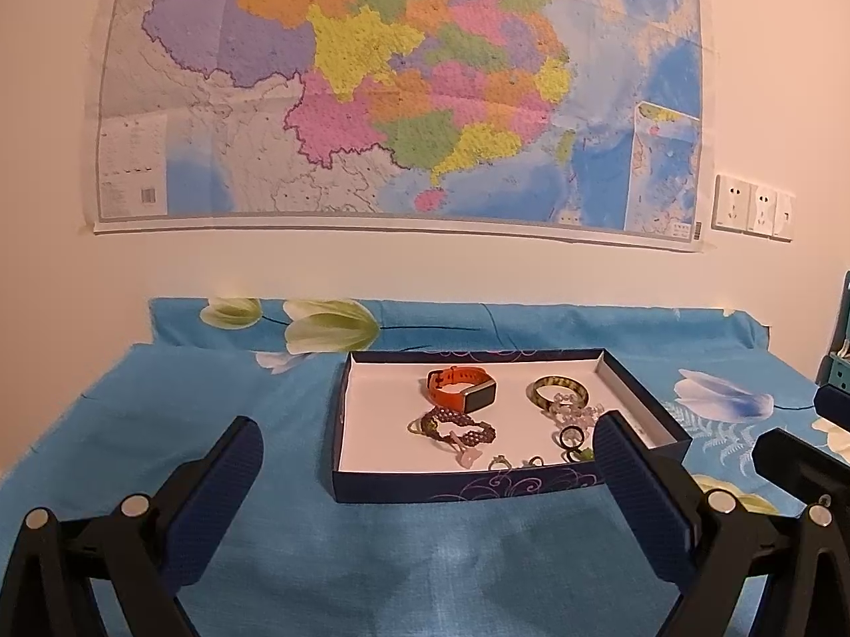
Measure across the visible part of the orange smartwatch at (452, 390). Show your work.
Physical size ≈ 6.5 cm
Edges: (427, 390), (495, 390)
Size in pixels = 495 - 427 = 68 px
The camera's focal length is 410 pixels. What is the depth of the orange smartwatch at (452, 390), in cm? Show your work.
Depth = focal length × physical size / size in pixels = 410 × 6.5 / 68 = 39.2 cm
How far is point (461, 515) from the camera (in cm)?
26.0
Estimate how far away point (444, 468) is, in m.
0.306
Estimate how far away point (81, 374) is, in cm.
52.6
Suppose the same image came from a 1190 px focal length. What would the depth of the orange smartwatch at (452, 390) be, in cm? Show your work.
Depth = focal length × physical size / size in pixels = 1190 × 6.5 / 68 = 113.8 cm
